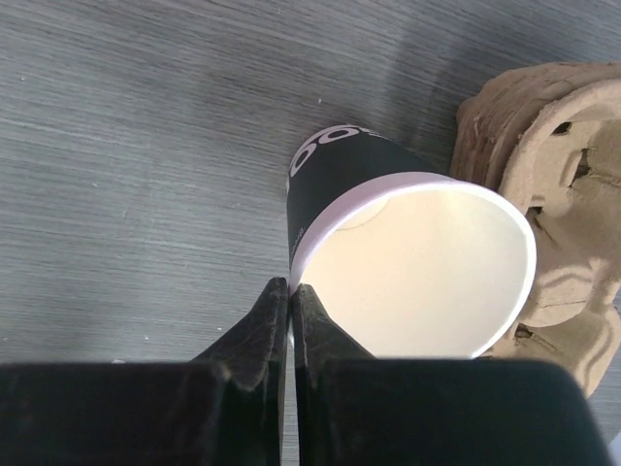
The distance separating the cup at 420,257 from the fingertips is 2.4 in.
